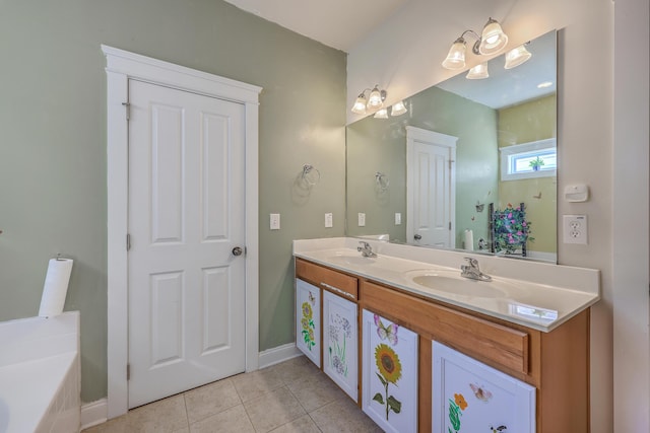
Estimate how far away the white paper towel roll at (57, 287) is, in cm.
132.3
